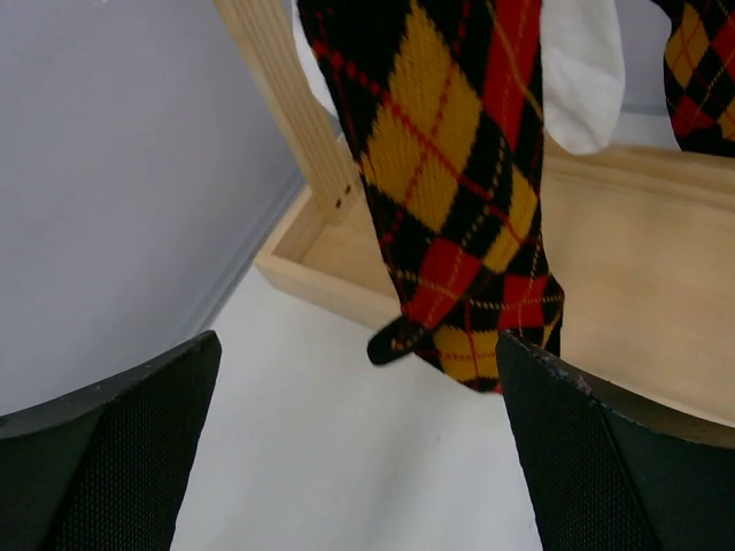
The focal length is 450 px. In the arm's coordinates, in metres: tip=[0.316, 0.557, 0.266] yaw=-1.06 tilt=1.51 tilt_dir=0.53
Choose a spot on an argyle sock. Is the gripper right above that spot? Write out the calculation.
Argyle sock: pixel (701, 46)
Going straight down, the gripper lands at: (448, 490)
Offset right in the picture ≈ 0.229 m
Offset up in the picture ≈ 0.256 m
Picture right, in the arm's axes = (cos(yaw), sin(yaw)) = (cos(-1.06), sin(-1.06)) = (0.489, -0.872)
Picture up, in the arm's axes = (-sin(yaw), cos(yaw)) = (0.872, 0.489)
Move = offset right × picture right + offset up × picture up = 0.229 × (0.489, -0.872) + 0.256 × (0.872, 0.489) = (0.335, -0.075) m
New position = tip + move = (0.316, 0.557) + (0.335, -0.075) = (0.651, 0.482) m
Length of the move = √(0.335² + (-0.075)²) = 0.343 m
Lined up (within 0.02 m)? 0.343 ≥ 0.02, so no
